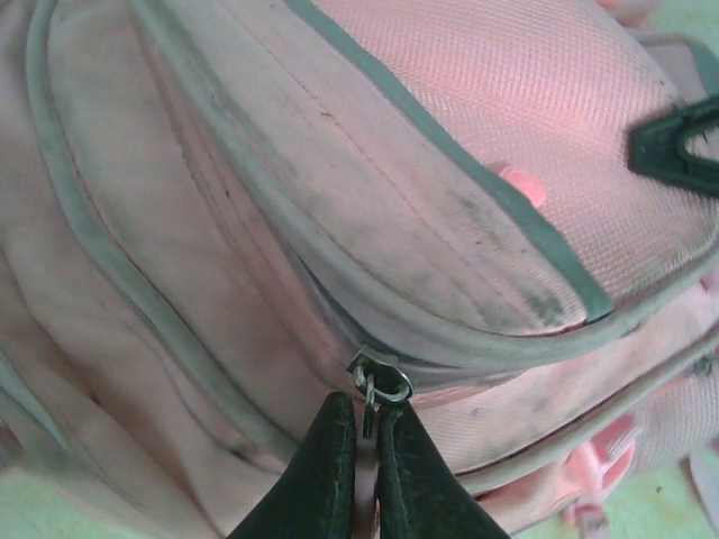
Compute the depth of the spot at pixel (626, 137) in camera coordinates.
34.2 centimetres
